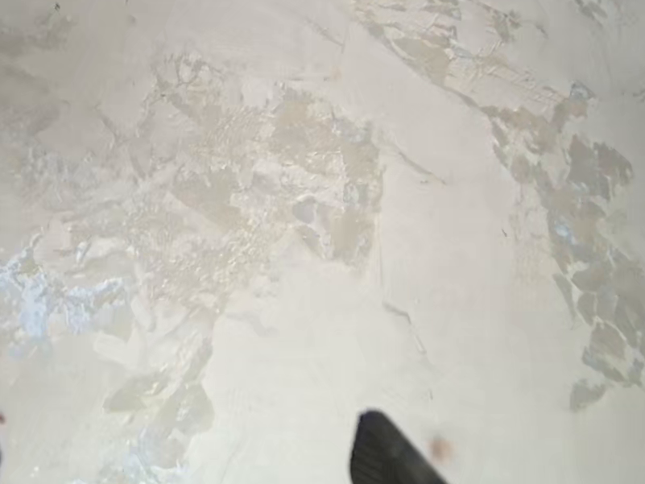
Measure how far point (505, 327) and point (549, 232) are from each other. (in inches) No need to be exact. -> ~3 in.
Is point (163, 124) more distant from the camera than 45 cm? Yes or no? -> No.
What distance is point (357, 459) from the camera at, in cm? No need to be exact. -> ~11 cm.
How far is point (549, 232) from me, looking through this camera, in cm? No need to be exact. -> ~39 cm.
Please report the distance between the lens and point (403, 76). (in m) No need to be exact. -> ~0.35 m.
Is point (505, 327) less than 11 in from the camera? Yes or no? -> No.
